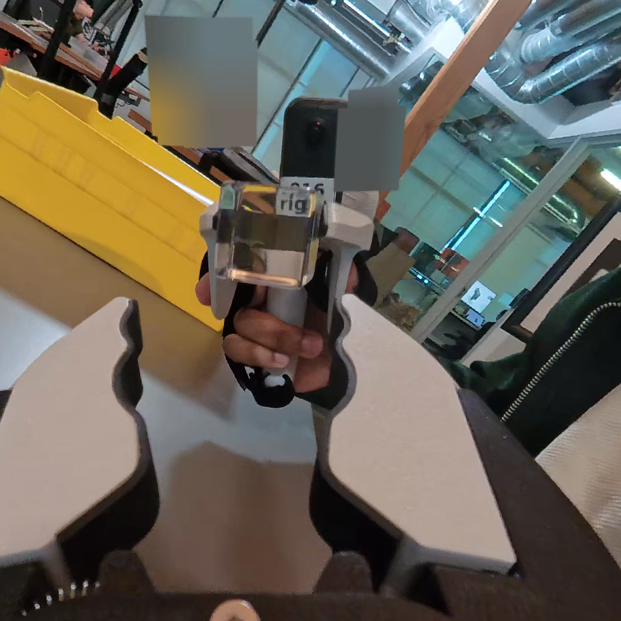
> From the viewpoint of this shot, is the yellow bin at column 82, row 184 under 20 centimeters away? Reply YES or NO.
NO
> How far does the surface at column 442, row 99 lie from the point of view of this shot?
284.6 centimeters
> How far into the scene is the surface at column 495, row 533, counting from the camera?
6.7 centimeters
> I need to know: is the surface at column 430, row 447 nearer the camera than the surface at column 127, row 291 is? Reply YES or NO.
YES
> Say which is nearer to the lens: the surface at column 561, row 207 or the surface at column 577, row 421.
the surface at column 577, row 421
> Quick one: depth of the surface at column 76, row 235?
38.6 centimeters
